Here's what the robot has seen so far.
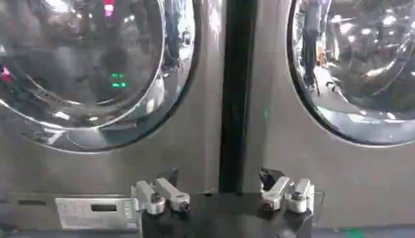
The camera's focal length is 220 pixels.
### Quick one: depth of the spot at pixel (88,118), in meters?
about 0.777 m

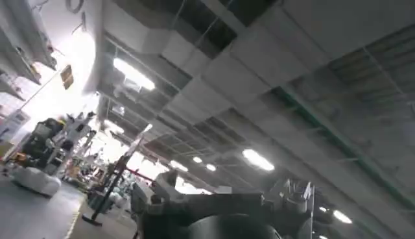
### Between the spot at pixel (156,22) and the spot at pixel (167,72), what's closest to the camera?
the spot at pixel (156,22)

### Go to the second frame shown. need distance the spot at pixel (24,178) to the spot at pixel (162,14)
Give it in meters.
about 3.816 m

